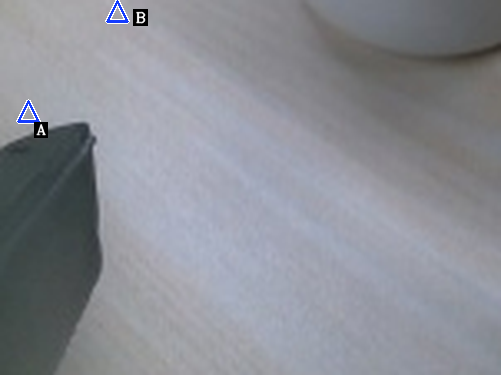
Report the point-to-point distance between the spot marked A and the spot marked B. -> 35 mm
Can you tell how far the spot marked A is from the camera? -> 175 mm
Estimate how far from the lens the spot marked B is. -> 186 mm
